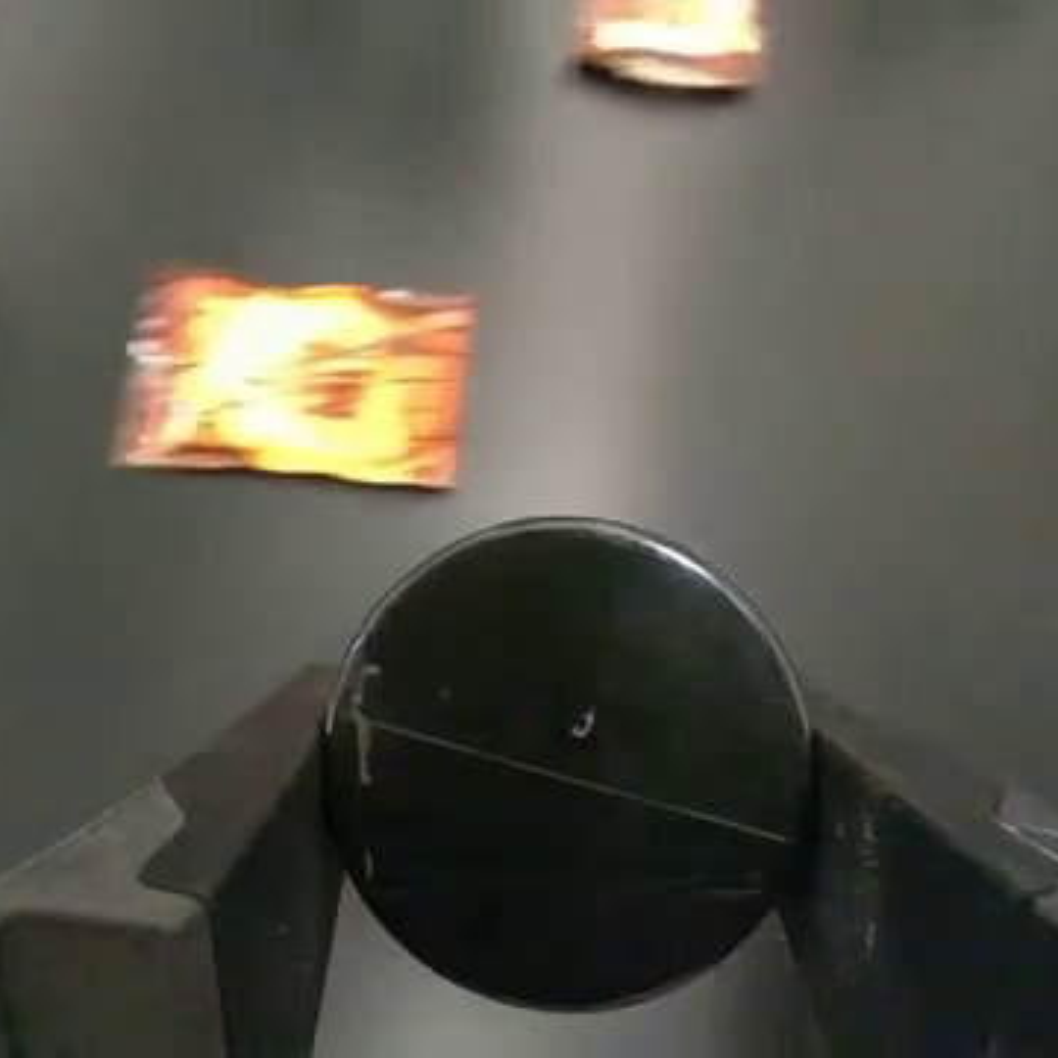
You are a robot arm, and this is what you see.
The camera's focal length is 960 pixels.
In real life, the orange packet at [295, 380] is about 0.123 meters long.
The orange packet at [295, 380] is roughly 0.072 meters across.
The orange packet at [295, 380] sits 0.348 meters from the camera.
